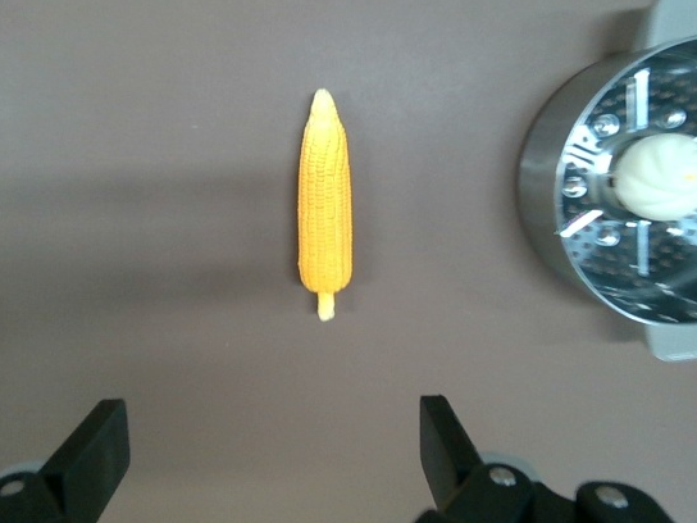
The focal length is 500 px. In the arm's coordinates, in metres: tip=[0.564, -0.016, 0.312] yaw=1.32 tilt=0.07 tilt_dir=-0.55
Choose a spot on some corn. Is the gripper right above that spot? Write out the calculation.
Corn: pixel (326, 224)
Where the gripper would land: (298, 236)
Offset right in the picture ≈ 0.023 m
Offset up in the picture ≈ 0.012 m
Picture right, in the arm's axes = (cos(yaw), sin(yaw)) = (cos(1.32), sin(1.32)) = (0.248, 0.969)
Picture up, in the arm's axes = (-sin(yaw), cos(yaw)) = (-0.969, 0.248)
Move = offset right × picture right + offset up × picture up = 0.023 × (0.248, 0.969) + 0.012 × (-0.969, 0.248) = (-0.006, 0.025) m
Target = tip + move = (0.564, -0.016) + (-0.006, 0.025) = (0.558, 0.009) m
Distance to move = √((-0.006)² + 0.025²) = 0.026 m
Lined up (within 0.02 m)? 0.026 ≥ 0.02, so no
